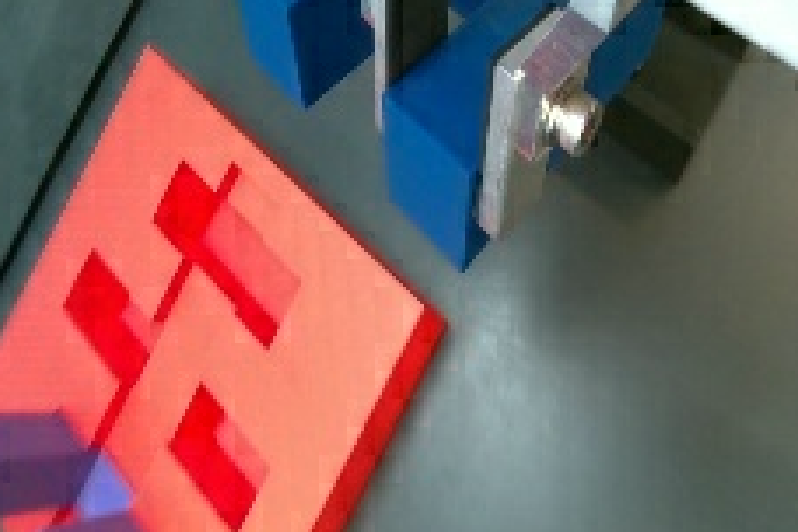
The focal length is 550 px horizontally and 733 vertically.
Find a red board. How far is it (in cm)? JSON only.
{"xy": [239, 358], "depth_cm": 29.9}
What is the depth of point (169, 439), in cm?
31.5
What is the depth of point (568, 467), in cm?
29.2
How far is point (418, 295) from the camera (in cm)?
32.9
